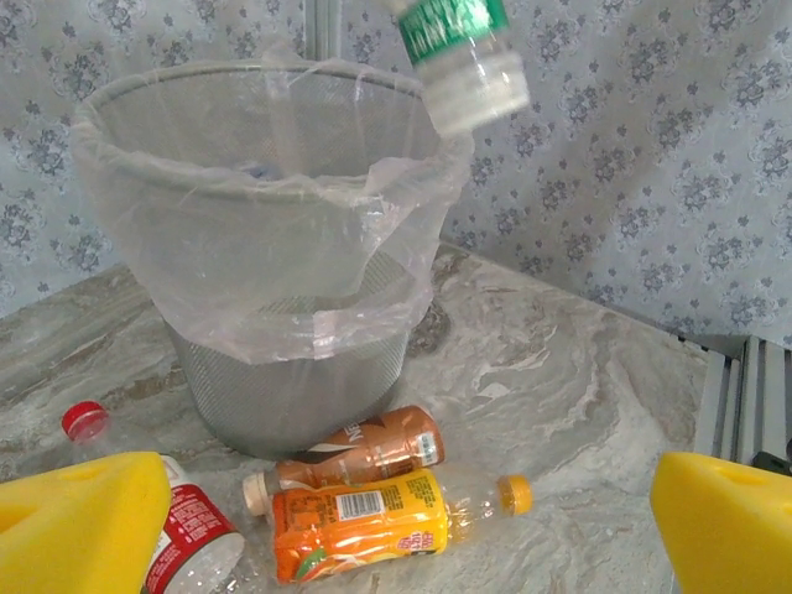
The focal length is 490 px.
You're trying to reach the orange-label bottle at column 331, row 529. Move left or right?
The answer is left.
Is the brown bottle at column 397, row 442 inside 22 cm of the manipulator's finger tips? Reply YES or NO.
NO
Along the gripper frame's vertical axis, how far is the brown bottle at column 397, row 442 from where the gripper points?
Move the gripper 20.6 cm down.
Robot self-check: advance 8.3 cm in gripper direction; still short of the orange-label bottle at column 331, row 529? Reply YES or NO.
YES
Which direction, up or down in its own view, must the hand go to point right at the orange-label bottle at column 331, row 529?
Direction: down.
